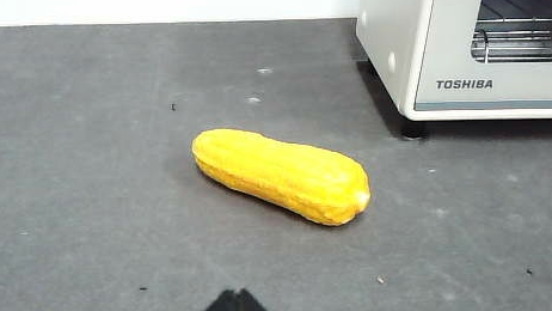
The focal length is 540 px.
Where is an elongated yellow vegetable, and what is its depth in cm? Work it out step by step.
Location: (282, 175)
Endpoints: (270, 202), (290, 142)
Size in the image = sqrt((290 - 270)**2 + (202 - 142)**2) = 63 px
True size ~ 4.1 cm
Depth = focal length * true size / size in the image = 540 * 4.1 / 63 = 35.1 cm
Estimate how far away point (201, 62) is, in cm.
60.2
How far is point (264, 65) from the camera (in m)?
0.59
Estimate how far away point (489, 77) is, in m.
0.40
